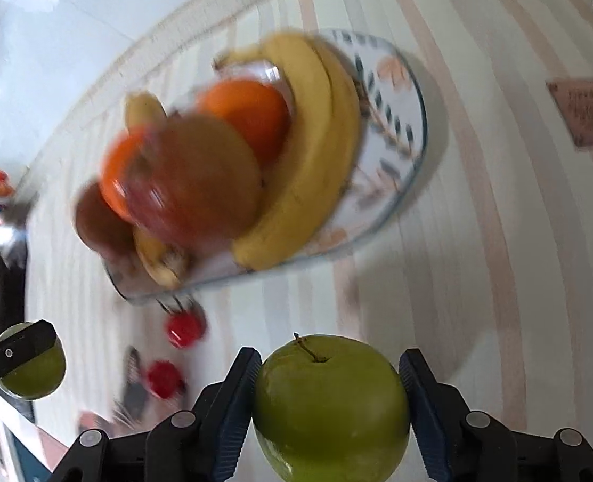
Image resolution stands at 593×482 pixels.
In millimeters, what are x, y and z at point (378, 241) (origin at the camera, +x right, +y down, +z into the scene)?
(45, 0, 176)

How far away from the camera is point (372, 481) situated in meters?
0.08

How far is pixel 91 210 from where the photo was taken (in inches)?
8.20

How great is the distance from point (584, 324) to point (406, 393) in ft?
0.36

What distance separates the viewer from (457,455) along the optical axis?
0.06 meters

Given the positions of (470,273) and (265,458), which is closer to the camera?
(470,273)

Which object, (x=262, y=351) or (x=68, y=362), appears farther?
(x=68, y=362)

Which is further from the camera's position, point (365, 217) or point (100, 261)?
point (100, 261)

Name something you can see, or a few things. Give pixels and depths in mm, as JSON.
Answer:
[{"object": "banana", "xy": [316, 144], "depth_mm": 161}, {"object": "plate", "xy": [398, 86], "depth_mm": 170}]

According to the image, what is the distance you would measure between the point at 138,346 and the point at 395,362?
220 millimetres

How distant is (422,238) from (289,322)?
0.09 metres

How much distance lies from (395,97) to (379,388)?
156 millimetres

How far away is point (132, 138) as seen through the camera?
173mm

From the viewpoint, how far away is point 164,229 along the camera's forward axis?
13.7cm

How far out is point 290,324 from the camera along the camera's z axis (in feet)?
0.63

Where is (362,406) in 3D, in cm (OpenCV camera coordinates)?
(1.8, 4.6, 8.2)

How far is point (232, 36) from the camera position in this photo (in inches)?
11.59

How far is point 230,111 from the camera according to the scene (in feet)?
0.56
